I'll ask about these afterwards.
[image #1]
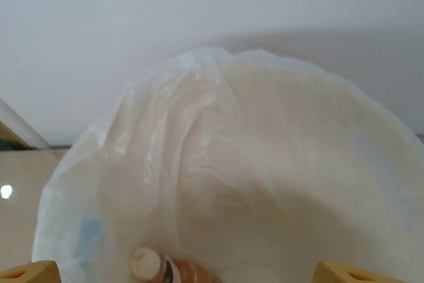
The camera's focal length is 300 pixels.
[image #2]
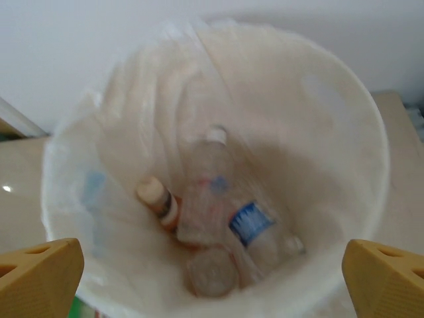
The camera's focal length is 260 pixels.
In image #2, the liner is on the right.
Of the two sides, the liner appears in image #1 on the left.
